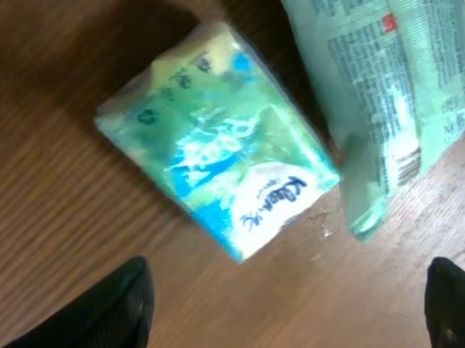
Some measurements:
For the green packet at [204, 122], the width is two inches.
